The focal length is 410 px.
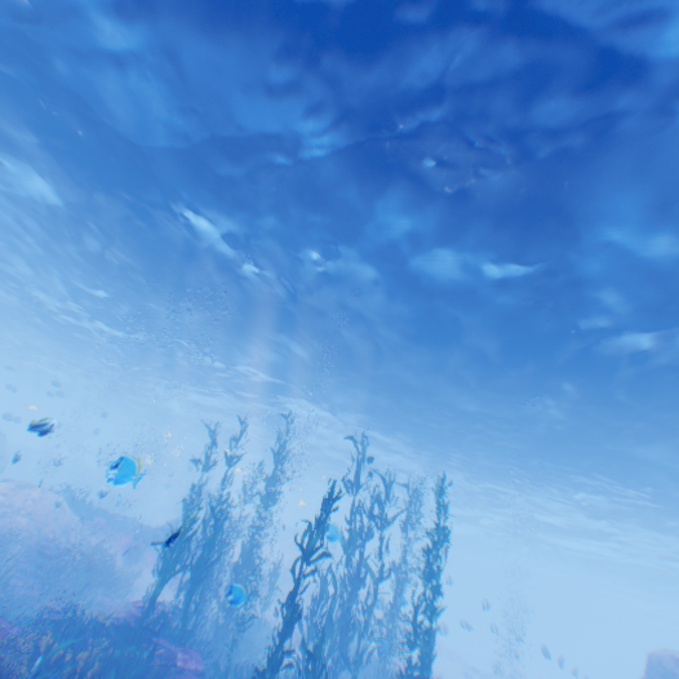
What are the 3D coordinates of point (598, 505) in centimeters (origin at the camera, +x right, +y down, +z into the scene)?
(1701, 1089, 2803)

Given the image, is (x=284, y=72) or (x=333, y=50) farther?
(x=284, y=72)

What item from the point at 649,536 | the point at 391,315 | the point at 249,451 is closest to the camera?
the point at 391,315

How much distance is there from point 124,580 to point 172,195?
58.2 ft

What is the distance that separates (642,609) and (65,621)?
8762 centimetres

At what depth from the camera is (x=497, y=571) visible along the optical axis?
3202 inches

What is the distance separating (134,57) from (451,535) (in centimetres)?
6275

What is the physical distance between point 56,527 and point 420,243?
19.1 meters

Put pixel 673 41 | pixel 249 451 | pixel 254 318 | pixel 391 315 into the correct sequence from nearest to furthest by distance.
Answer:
1. pixel 673 41
2. pixel 391 315
3. pixel 254 318
4. pixel 249 451

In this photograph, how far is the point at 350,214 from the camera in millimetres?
11541

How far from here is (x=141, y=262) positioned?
17.0 metres

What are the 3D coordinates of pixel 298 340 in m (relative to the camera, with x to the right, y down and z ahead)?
(-1.93, 0.01, 19.22)

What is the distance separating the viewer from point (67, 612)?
10691 millimetres

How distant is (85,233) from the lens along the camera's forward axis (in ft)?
53.2

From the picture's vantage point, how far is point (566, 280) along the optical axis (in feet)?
37.8

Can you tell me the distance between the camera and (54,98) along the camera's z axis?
10.7 m

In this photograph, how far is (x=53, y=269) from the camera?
65.5 ft

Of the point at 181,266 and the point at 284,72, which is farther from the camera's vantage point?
the point at 181,266

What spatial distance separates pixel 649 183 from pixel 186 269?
1483 centimetres

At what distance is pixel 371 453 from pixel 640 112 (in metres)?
28.9

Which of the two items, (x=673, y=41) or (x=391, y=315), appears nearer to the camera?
(x=673, y=41)

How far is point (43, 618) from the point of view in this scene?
10.3m

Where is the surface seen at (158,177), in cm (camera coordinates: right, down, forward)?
(-554, -495, 1231)
